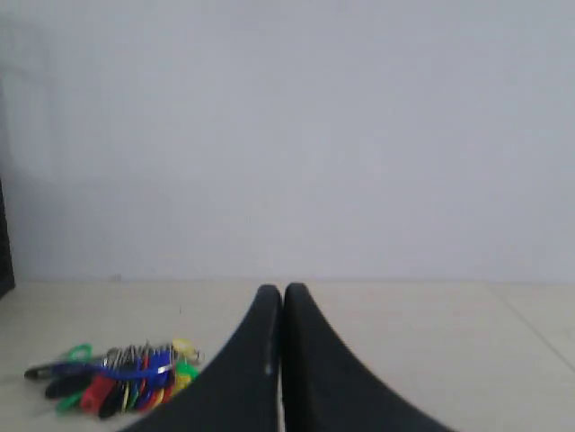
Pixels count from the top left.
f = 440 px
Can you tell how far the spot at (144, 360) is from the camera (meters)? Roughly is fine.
approx. 0.47 meters
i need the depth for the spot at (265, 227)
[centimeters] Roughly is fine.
approx. 68 centimeters
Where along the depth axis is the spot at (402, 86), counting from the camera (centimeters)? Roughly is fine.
approx. 62 centimeters
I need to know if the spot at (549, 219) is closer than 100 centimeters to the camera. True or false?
true
